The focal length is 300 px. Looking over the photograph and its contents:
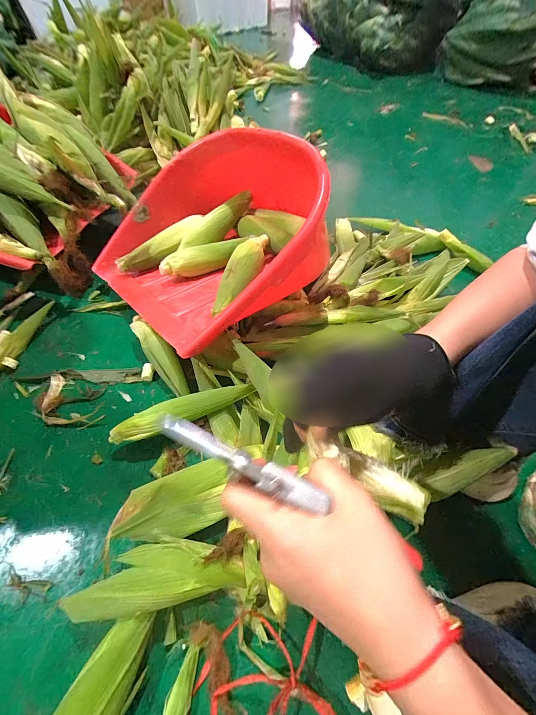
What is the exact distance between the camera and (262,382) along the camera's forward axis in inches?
18.88

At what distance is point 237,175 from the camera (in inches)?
28.78

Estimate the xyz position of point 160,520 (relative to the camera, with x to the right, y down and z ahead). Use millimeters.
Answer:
(-145, 221, 404)

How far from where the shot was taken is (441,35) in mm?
1505

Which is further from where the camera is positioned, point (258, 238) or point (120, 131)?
point (120, 131)

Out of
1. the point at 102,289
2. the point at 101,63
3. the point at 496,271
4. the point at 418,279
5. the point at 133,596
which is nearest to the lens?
the point at 496,271

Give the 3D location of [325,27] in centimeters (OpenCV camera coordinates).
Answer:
(31.8, -181.5, 164.6)

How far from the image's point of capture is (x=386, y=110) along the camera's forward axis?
1310mm

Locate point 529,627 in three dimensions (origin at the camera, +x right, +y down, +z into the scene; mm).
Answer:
(243, 252, 278)

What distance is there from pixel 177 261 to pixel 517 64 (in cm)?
191.9

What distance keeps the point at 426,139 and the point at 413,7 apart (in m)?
0.865

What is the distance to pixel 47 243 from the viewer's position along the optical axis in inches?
26.83

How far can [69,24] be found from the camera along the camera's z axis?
135.6 centimetres

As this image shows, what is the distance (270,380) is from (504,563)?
41.4 centimetres

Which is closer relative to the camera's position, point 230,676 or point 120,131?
point 230,676

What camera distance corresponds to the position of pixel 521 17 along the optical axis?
1.308 metres

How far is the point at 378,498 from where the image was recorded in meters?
0.232

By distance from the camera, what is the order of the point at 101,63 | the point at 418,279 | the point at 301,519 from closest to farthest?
the point at 301,519
the point at 418,279
the point at 101,63

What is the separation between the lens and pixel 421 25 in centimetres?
146.8

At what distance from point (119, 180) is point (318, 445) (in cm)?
86.9

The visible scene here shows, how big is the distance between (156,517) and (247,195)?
2.408 ft

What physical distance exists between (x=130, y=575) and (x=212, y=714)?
0.577ft

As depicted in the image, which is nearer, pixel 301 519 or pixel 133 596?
pixel 301 519
